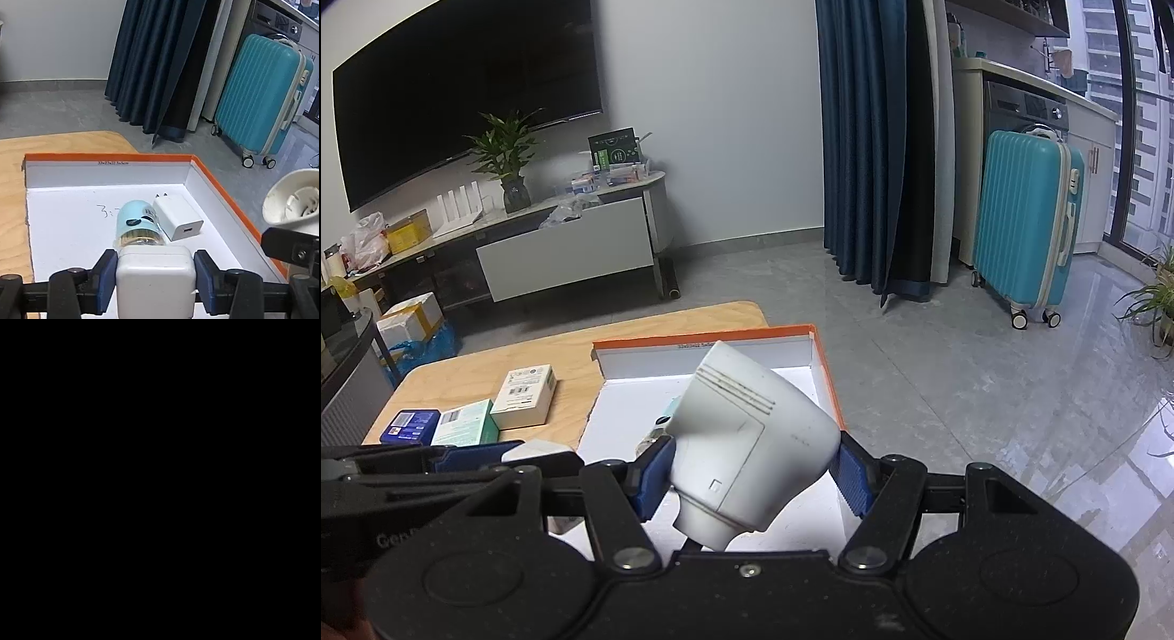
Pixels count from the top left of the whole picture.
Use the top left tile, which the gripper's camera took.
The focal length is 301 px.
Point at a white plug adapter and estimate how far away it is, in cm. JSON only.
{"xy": [178, 218], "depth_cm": 33.5}
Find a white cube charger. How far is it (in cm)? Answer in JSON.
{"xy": [156, 290], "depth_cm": 12.5}
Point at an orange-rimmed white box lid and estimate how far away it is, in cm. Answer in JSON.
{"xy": [218, 214], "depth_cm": 37.3}
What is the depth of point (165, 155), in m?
0.403
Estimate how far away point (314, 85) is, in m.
2.297
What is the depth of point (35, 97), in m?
1.526
